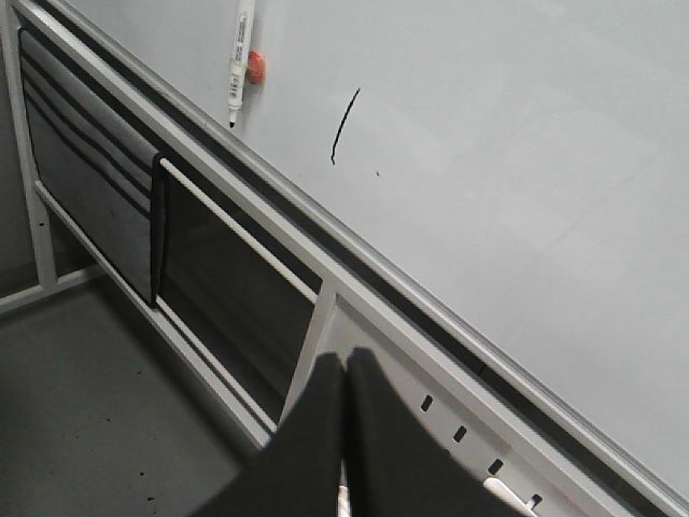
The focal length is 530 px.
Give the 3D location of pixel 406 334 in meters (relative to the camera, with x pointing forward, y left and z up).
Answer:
(0.467, -0.051, -0.077)

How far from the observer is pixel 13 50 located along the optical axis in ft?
2.768

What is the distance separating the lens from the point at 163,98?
0.614 meters

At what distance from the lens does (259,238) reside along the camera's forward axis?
1.923ft

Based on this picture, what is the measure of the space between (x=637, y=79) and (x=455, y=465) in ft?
0.941

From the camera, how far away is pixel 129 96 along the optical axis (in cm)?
64.9

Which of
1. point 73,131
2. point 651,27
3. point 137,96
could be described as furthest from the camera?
point 73,131

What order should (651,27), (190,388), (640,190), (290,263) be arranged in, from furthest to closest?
1. (190,388)
2. (290,263)
3. (640,190)
4. (651,27)

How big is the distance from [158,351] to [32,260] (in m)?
0.342

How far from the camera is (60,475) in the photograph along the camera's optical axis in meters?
1.002

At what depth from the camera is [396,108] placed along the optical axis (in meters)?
0.397

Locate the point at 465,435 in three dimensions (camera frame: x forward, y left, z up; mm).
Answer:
(479, -106, -170)

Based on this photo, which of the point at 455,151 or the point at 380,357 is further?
the point at 380,357

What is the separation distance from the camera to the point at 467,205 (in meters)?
0.383

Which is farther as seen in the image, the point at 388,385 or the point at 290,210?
the point at 290,210

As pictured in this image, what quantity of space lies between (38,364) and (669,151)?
4.117 feet

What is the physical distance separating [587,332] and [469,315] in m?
0.087

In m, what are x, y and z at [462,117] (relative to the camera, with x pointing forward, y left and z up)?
(0.365, -0.078, 0.089)

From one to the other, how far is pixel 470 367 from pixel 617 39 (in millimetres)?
274

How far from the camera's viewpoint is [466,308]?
41.5cm

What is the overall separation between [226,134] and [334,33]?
18.6cm

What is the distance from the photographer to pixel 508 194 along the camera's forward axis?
1.182ft

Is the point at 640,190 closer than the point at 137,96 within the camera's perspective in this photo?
Yes
